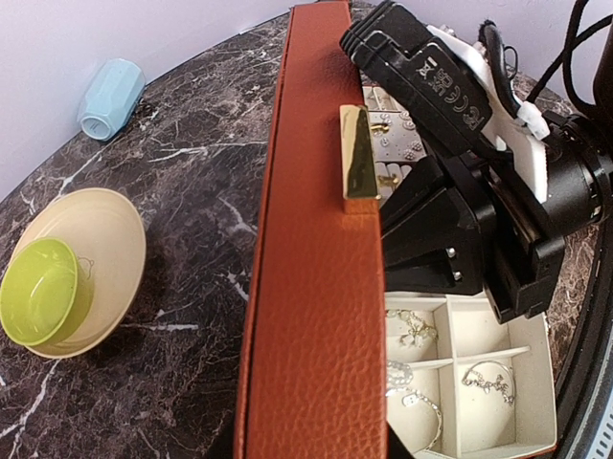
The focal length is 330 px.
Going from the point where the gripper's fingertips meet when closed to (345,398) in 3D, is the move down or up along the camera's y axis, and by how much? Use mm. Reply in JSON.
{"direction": "up", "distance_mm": 23}

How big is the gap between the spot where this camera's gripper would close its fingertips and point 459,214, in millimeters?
93

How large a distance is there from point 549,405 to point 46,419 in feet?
1.513

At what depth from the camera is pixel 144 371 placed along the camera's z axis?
261mm

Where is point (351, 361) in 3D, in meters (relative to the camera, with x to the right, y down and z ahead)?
(0.010, 0.025, 0.059)

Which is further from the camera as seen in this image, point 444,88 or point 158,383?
point 158,383

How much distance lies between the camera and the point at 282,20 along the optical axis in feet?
1.943

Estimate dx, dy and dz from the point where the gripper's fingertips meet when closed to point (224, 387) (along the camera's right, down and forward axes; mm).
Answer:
(-66, 81, 164)

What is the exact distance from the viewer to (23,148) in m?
0.377

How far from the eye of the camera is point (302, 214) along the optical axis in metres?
0.076

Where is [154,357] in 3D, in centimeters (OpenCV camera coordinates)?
(-13.3, 11.7, 26.8)

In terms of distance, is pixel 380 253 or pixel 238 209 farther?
pixel 238 209

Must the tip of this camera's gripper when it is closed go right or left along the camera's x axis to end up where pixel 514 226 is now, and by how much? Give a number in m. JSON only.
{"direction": "right", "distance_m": 0.085}

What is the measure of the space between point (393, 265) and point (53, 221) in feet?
1.269

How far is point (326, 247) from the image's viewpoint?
0.071m

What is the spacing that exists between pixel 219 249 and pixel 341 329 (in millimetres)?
277

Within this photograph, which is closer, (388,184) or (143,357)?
(143,357)

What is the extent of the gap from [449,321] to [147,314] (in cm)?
27.7

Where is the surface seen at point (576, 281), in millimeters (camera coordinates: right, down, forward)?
(332, 61, 292)

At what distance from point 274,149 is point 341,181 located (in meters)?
0.021

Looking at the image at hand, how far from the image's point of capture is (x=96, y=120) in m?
0.369

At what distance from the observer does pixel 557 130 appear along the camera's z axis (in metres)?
0.120

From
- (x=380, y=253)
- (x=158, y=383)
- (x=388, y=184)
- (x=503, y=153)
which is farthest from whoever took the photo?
(x=388, y=184)

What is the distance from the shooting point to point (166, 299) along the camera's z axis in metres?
0.297

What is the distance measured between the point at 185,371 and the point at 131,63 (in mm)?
424

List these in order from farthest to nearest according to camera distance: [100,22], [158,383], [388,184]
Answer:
[100,22]
[388,184]
[158,383]

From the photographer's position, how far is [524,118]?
0.082 m
